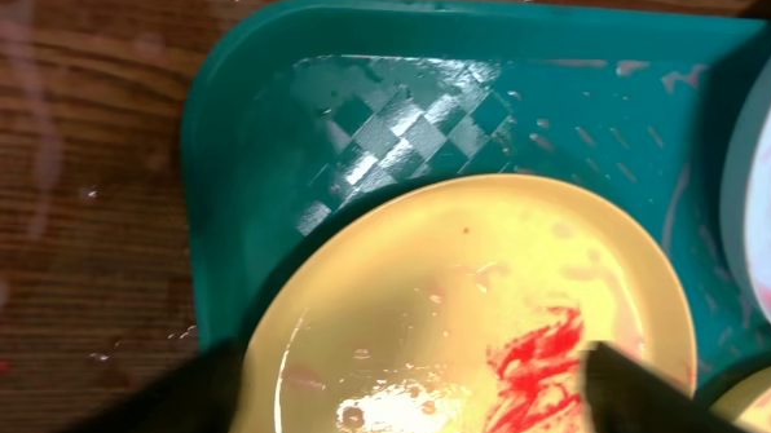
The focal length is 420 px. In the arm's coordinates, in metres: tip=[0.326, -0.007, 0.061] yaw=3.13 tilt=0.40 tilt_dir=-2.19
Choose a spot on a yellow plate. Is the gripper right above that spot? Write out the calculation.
Yellow plate: at (430, 325)
Where the gripper would land: (372, 278)
Offset right in the picture ≈ 0.023 m
Offset up in the picture ≈ -0.021 m
Picture right, in the arm's axes = (cos(yaw), sin(yaw)) = (cos(3.13), sin(3.13)) = (-1.000, 0.012)
Picture up, in the arm's axes = (-sin(yaw), cos(yaw)) = (-0.012, -1.000)
Move = offset right × picture right + offset up × picture up = 0.023 × (-1.000, 0.012) + (-0.021) × (-0.012, -1.000) = (-0.023, 0.021) m
Target = tip + move = (0.326, -0.007) + (-0.023, 0.021) = (0.303, 0.014) m
Distance to move = √((-0.023)² + 0.021²) = 0.031 m
Lined up (within 0.02 m)? 0.031 ≥ 0.02, so no
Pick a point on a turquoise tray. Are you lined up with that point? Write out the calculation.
Turquoise tray: at (369, 97)
Where the gripper would land: (372, 278)
Offset right in the picture ≈ 0.000 m
Offset up in the picture ≈ 0.067 m
Picture right, in the arm's axes = (cos(yaw), sin(yaw)) = (cos(3.13), sin(3.13)) = (-1.000, 0.012)
Picture up, in the arm's axes = (-sin(yaw), cos(yaw)) = (-0.012, -1.000)
Move = offset right × picture right + offset up × picture up = 0.000 × (-1.000, 0.012) + 0.067 × (-0.012, -1.000) = (-0.001, -0.067) m
Target = tip + move = (0.326, -0.007) + (-0.001, -0.067) = (0.325, -0.074) m
Distance to move = √((-0.001)² + (-0.067)²) = 0.067 m
Lined up (within 0.02 m)? 0.067 ≥ 0.02, so no
